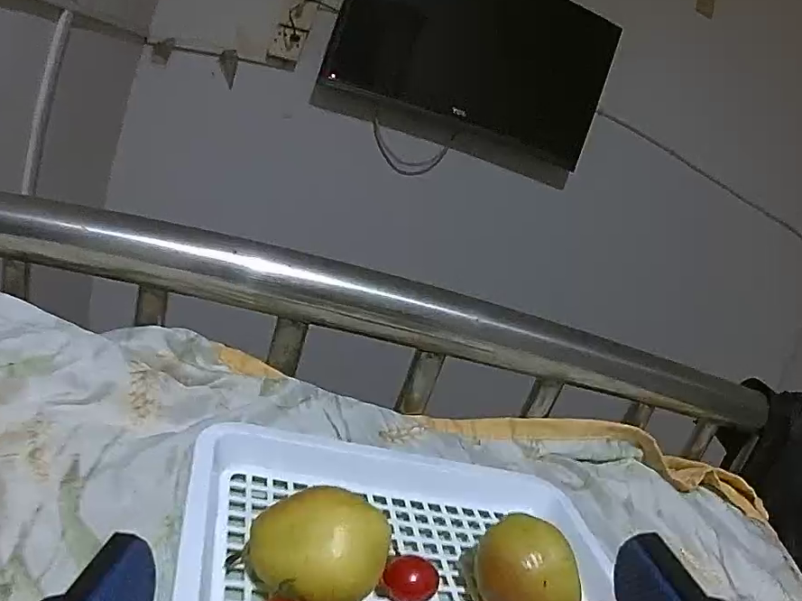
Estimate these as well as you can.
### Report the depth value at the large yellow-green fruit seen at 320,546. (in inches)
11.0 inches

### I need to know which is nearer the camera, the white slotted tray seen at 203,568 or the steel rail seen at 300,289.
the white slotted tray

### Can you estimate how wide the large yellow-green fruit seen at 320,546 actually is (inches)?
3.0 inches

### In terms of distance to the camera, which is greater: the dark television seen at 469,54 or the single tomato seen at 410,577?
the dark television

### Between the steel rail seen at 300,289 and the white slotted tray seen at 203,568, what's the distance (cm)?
27.4 centimeters

